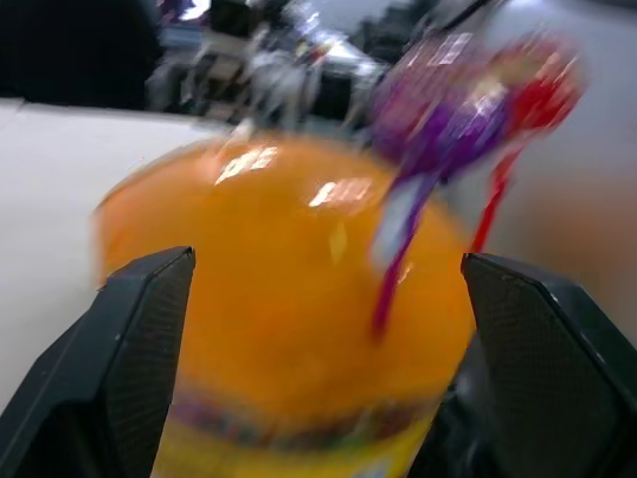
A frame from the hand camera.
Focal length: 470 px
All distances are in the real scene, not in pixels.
Going straight from the point at column 583, row 362 to the point at column 574, row 307 covers 1.0 centimeters.
The depth of the point at column 7, row 413 is 5.6 centimeters.
The point at column 523, row 318 is at a depth of 7.7 centimeters.
Looking through the camera, the point at column 583, row 362 is about 6.5 centimeters away.
The camera depth at the point at column 624, row 346 is 6.6 centimeters.
The point at column 592, row 338 appears at a camera distance of 6.6 centimeters.
Looking through the camera, the point at column 574, row 307 is about 7.2 centimeters away.
